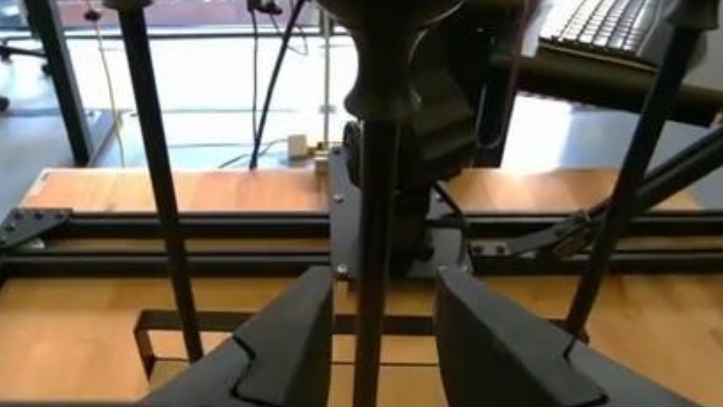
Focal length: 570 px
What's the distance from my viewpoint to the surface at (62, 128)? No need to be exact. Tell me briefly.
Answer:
8 feet.
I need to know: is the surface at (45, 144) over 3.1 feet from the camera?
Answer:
yes
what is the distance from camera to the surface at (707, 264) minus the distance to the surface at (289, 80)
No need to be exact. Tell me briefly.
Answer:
Approximately -7 feet.
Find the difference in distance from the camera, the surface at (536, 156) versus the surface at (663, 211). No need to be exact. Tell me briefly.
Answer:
Roughly 5 feet.
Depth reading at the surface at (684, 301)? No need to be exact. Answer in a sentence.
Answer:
The surface at (684, 301) sits about 2 feet away.
